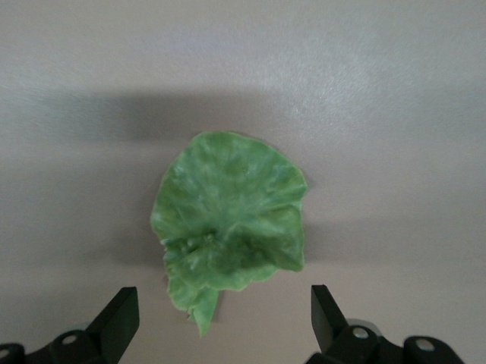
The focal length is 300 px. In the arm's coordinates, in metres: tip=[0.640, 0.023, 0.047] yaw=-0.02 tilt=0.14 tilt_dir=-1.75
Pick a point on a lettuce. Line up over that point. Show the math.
Lettuce: pixel (228, 227)
Where the gripper would land: (230, 250)
Offset right in the image: about -0.001 m
Offset up in the image: about 0.016 m
Image right, in the arm's axes = (cos(yaw), sin(yaw)) = (cos(-0.02), sin(-0.02)) = (1.000, -0.020)
Image up, in the arm's axes = (-sin(yaw), cos(yaw)) = (0.020, 1.000)
Move = offset right * image right + offset up * image up = -0.001 * (1.000, -0.020) + 0.016 * (0.020, 1.000) = (-0.001, 0.016) m
Goal = tip + move = (0.640, 0.023) + (-0.001, 0.016) = (0.639, 0.039) m
Length of the move = sqrt((-0.001)^2 + 0.016^2) = 0.016 m
Lined up before moving (within 0.02 m)? 0.016 < 0.02, so yes
